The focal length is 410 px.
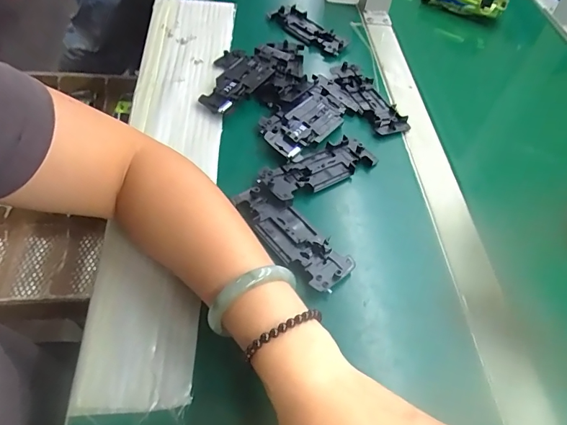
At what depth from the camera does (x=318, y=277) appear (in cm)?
33.8

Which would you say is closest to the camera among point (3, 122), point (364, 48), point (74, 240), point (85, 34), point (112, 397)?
point (3, 122)

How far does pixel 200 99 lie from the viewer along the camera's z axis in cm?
46.6

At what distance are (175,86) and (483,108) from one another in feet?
2.010

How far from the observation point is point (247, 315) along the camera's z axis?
0.257 m

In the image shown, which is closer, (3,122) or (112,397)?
(3,122)

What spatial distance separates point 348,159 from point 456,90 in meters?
0.493

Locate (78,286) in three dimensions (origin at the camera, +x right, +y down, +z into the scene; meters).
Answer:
(-0.282, 0.102, 0.592)

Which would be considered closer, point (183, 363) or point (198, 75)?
point (183, 363)

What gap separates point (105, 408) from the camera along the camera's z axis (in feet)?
0.937

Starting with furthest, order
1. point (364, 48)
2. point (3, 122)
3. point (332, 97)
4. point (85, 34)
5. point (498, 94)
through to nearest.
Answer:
1. point (85, 34)
2. point (498, 94)
3. point (364, 48)
4. point (332, 97)
5. point (3, 122)

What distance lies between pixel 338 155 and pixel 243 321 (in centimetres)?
23.0

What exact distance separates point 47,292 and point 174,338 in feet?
1.021

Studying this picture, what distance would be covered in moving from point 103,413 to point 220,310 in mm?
108

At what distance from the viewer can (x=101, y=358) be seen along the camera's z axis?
1.003ft

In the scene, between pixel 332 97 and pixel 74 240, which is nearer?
pixel 332 97

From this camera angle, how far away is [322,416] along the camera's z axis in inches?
8.75

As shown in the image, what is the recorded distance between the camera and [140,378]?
0.296 metres

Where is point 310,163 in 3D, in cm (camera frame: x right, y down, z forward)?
(2.8, -5.0, 42.1)

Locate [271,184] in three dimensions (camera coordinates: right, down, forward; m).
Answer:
(-0.011, -0.027, 0.392)

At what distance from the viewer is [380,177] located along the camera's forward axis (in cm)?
42.5

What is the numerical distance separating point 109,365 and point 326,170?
0.254 m

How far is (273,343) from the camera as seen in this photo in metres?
0.246
